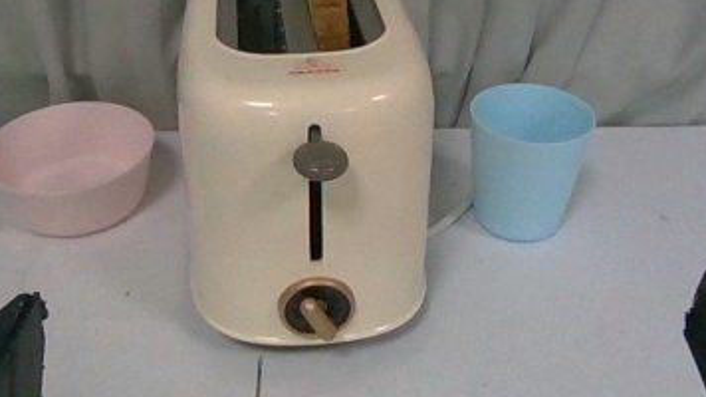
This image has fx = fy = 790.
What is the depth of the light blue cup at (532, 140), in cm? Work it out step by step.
Real size ≈ 10.2 cm
Opposite edges: (532, 84), (532, 241)
Apparent size = 241 - 84 = 157 px
Depth = focal length · real size / apparent size = 790 · 10.2 / 157 = 51.3 cm
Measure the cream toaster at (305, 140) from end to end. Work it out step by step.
Real size ≈ 18.7 cm
Opposite edges: (305, 2), (305, 344)
Apparent size = 344 - 2 = 342 px
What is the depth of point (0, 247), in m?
0.52
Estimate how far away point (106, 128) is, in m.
0.59
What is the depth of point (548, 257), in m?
0.50
